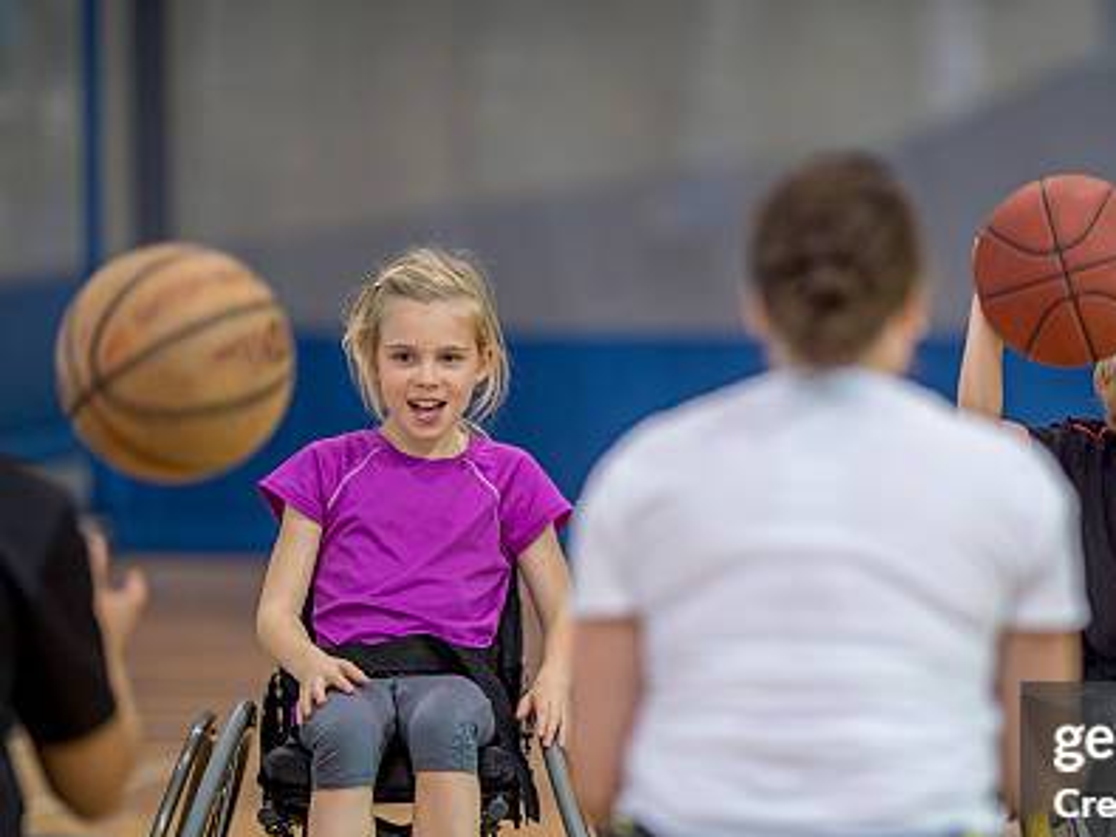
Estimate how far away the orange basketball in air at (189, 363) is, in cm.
723.4
